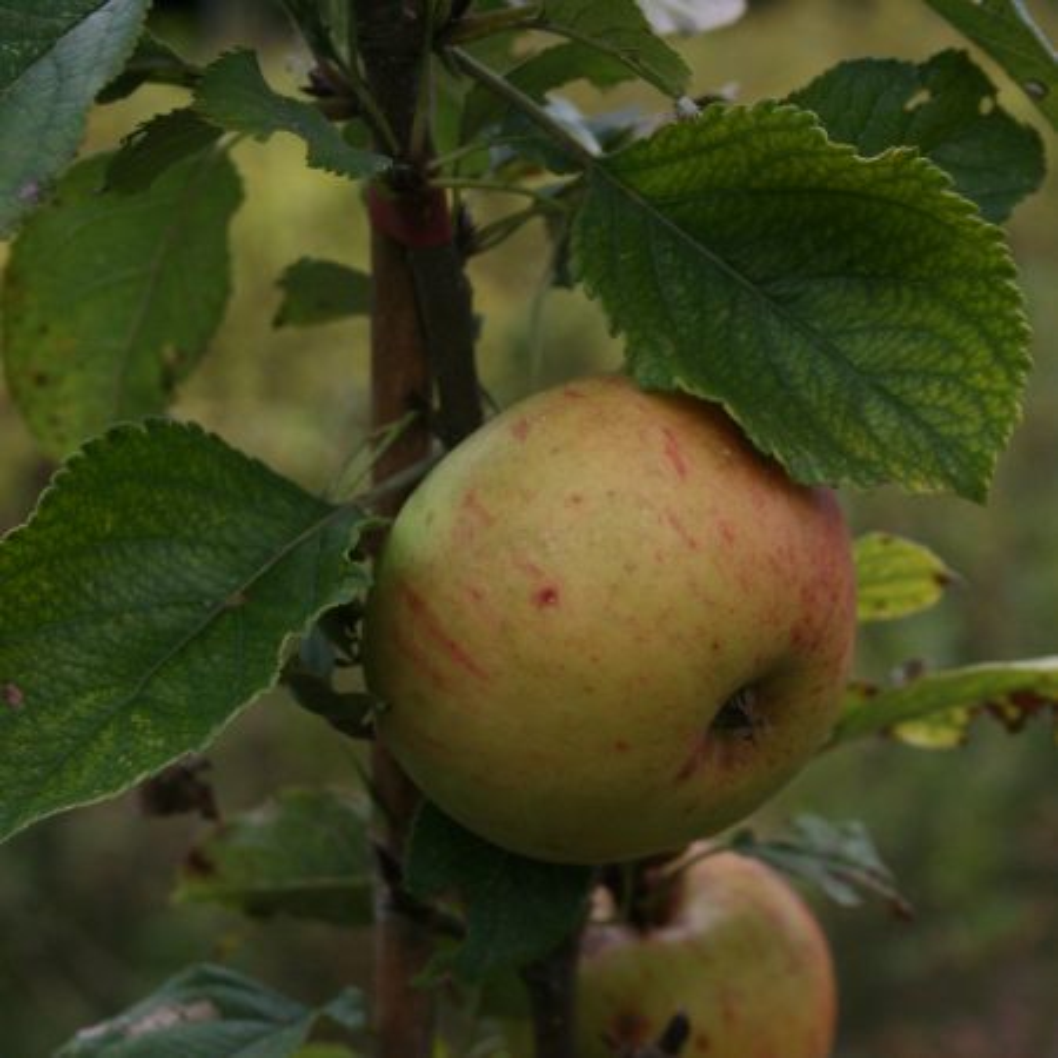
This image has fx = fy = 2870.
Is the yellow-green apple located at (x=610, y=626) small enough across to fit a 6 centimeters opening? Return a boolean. false
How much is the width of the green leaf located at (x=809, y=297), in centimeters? 4.6 centimeters
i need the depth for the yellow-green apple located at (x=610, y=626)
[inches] 16.2 inches
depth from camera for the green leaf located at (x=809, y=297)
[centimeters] 42.5 centimeters
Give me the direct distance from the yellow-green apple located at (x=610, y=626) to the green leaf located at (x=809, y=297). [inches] 2.3 inches
